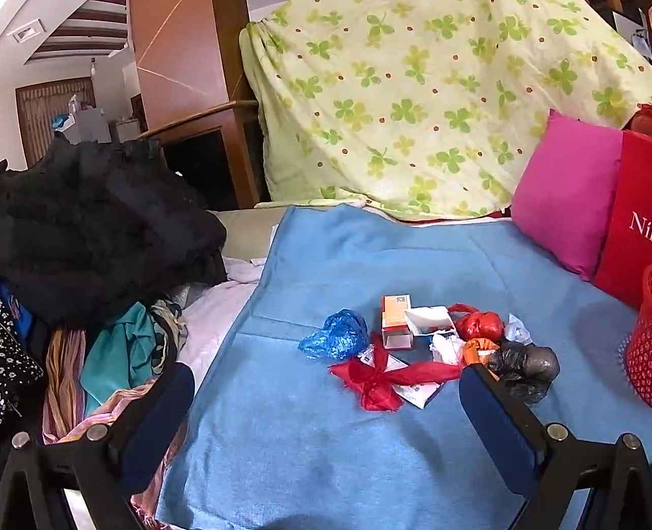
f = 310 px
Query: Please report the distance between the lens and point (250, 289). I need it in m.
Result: Approximately 0.711 m.
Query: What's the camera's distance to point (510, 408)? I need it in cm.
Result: Approximately 7.1 cm.
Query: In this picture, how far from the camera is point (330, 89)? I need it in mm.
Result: Approximately 1006 mm.
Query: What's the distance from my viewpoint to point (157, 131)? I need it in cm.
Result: Approximately 97.1 cm.
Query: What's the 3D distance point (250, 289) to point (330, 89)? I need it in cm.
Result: Approximately 77.5 cm.
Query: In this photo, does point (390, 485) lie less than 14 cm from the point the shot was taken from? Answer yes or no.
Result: No.
